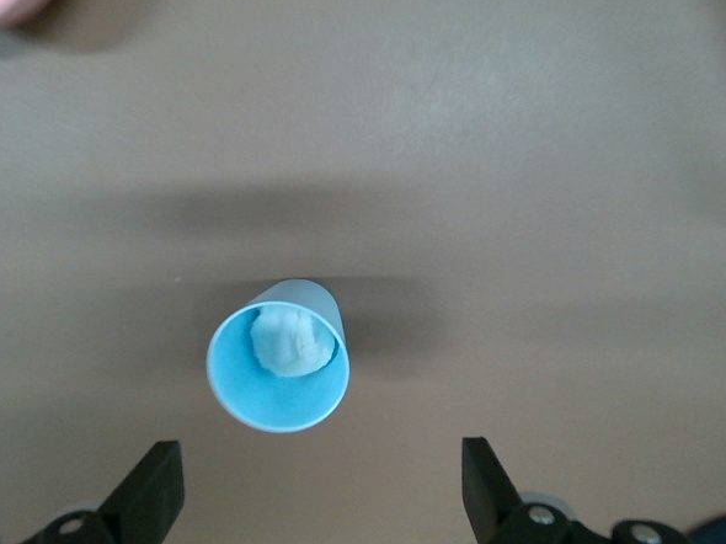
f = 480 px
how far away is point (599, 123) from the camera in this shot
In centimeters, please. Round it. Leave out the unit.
29
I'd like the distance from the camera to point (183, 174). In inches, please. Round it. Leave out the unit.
12
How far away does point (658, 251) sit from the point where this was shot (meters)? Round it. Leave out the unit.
0.31
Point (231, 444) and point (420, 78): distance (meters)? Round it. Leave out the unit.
0.29
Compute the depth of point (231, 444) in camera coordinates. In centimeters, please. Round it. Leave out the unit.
36
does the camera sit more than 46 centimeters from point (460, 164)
nope
